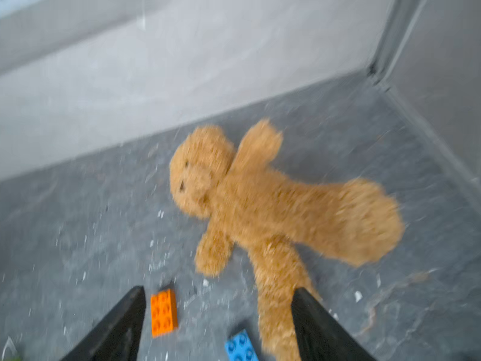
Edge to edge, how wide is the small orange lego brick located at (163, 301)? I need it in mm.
37 millimetres
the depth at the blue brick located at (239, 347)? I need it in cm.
25.3 centimetres
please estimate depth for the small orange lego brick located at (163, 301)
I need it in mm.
298 millimetres
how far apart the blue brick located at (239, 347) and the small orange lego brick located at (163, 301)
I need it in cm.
12.1 centimetres
